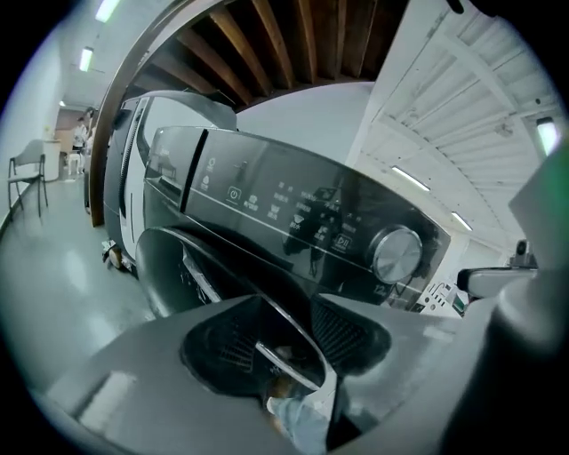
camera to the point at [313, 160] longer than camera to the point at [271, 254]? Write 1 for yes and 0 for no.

0

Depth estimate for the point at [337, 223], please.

around 13.0 cm

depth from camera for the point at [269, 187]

around 13.6 cm

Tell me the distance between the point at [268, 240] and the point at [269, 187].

around 5.7 cm

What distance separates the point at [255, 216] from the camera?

around 14.5 cm

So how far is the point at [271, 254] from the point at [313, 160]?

around 11.0 cm

